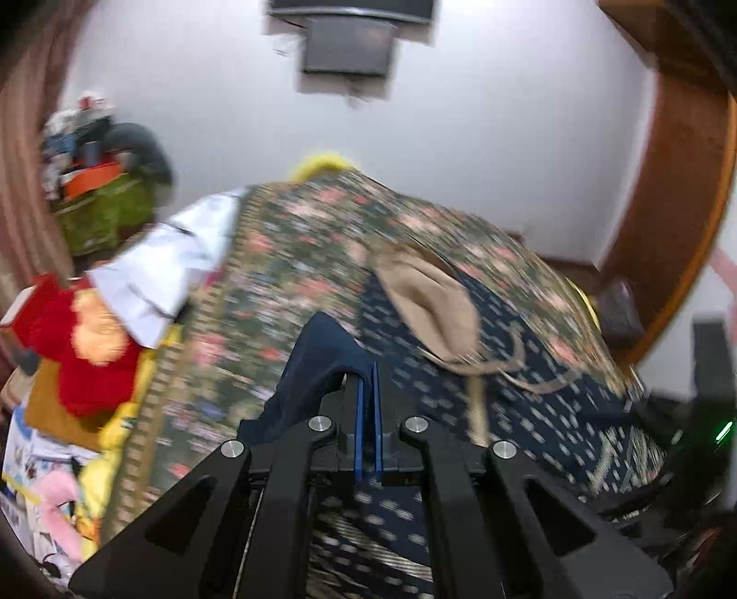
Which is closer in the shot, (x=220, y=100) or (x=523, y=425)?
(x=523, y=425)

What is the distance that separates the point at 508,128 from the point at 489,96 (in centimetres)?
21.5

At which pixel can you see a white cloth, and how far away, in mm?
(171, 263), 436 mm

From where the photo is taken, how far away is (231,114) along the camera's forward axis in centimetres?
103.9

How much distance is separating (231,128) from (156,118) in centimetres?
47.0

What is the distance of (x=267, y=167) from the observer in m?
1.255

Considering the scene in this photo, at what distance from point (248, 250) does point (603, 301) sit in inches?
73.36

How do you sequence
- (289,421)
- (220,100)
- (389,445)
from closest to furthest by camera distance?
(389,445) < (289,421) < (220,100)

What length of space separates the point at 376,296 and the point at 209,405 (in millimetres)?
268

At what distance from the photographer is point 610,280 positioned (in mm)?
1611

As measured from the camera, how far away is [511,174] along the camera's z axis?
4.525ft

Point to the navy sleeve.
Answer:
(318,364)

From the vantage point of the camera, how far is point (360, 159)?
1.294 meters

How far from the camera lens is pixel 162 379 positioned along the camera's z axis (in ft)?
0.888

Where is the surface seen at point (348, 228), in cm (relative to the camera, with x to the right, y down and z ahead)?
(-3.9, -14.2, 57.0)

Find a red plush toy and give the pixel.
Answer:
(78, 341)

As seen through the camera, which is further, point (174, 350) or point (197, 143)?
point (197, 143)

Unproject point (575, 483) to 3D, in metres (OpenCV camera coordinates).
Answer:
(0.233, 0.208, 0.201)

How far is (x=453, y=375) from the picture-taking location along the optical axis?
1.026 ft

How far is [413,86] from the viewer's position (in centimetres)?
105.7
